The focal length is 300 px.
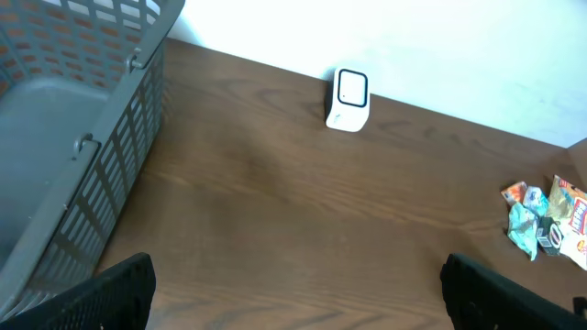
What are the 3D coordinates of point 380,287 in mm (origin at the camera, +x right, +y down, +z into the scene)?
(153, 222, 538)

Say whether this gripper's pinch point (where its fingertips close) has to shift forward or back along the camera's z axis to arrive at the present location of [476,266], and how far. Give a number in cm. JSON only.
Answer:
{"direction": "back", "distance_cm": 1.7}

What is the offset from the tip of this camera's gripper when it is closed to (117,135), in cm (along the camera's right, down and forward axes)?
(-18.4, -6.5, 21.2)

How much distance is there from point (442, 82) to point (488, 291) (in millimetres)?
775

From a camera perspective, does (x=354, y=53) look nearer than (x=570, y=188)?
Yes

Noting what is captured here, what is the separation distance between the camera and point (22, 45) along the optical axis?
1.485 ft

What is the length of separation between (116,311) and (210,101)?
22.99 inches

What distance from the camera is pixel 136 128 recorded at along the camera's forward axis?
37.2cm

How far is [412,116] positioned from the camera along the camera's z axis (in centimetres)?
78.4

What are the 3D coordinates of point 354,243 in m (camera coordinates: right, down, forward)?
(0.111, 0.148, 0.565)

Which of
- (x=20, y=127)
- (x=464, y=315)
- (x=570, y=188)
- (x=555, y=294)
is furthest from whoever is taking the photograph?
(x=570, y=188)

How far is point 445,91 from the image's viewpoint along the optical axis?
762mm

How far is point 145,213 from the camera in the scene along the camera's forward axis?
0.483m

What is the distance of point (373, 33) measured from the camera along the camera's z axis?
636 mm

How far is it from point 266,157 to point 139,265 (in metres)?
0.510

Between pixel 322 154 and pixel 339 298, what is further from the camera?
pixel 322 154

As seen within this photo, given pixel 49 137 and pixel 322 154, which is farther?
pixel 322 154

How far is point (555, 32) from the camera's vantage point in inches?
23.96

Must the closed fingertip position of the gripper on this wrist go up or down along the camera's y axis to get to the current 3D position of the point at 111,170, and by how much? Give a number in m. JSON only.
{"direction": "up", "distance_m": 0.028}

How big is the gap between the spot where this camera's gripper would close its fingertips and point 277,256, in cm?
43.6

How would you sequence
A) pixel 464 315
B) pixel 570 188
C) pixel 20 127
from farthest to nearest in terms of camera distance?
pixel 570 188
pixel 20 127
pixel 464 315

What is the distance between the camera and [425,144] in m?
0.748

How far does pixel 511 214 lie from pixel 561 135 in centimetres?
38.6

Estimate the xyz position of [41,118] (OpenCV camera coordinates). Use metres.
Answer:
(-0.420, -0.077, 0.487)

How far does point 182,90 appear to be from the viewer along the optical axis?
617 millimetres

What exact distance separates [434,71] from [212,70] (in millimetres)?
521

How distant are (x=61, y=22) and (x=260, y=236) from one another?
437mm
